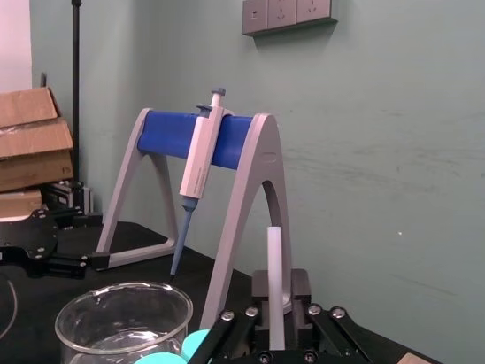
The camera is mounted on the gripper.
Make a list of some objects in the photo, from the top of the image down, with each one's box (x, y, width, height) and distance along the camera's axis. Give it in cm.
- pipette: [170, 89, 62, 192]; 43.5 cm
- blue and white pipette stand: [92, 92, 200, 237]; 40.4 cm
- turquoise cap: [181, 329, 28, 33]; 21.6 cm

